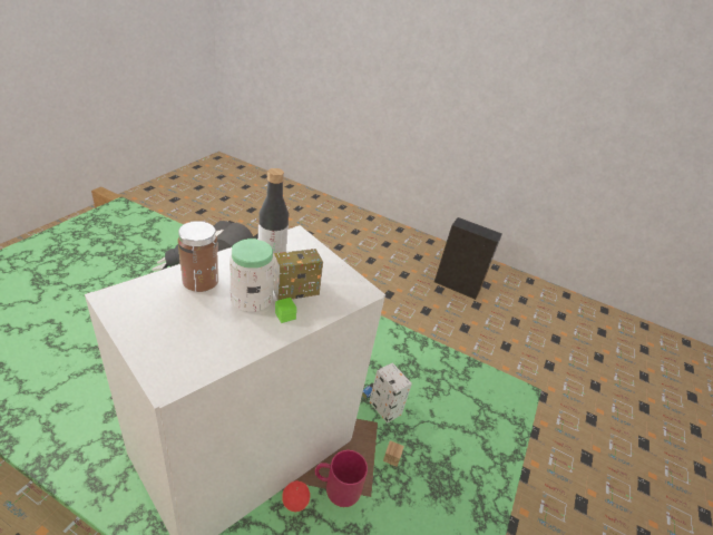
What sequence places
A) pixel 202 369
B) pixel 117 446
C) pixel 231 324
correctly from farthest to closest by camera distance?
1. pixel 117 446
2. pixel 231 324
3. pixel 202 369

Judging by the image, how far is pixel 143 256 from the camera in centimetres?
184.3

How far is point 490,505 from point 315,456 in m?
0.48

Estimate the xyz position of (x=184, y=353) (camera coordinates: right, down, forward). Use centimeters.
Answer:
(-29.7, 14.9, 81.0)

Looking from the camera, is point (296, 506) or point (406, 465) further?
point (406, 465)

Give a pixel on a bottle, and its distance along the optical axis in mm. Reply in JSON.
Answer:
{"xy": [274, 213], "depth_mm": 925}

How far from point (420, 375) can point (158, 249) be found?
1.15 metres

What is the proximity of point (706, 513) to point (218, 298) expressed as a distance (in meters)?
2.51

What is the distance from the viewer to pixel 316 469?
117.5cm

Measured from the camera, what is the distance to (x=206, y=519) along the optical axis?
1012mm

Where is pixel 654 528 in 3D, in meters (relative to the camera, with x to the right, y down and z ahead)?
(1.317, 1.155, 2.077)

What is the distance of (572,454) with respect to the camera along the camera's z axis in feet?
7.63

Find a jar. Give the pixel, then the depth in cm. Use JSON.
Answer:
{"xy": [198, 256], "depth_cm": 88.1}

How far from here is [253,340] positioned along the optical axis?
857mm

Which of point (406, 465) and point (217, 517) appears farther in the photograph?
point (406, 465)

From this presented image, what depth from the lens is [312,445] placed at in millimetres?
1172

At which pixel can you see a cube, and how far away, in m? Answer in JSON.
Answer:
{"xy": [393, 454], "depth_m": 1.271}

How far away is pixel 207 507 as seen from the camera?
0.99 meters

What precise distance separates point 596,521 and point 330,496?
60.22 inches

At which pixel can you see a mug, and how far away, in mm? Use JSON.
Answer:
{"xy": [348, 473], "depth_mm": 1244}

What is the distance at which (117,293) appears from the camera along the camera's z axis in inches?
35.55
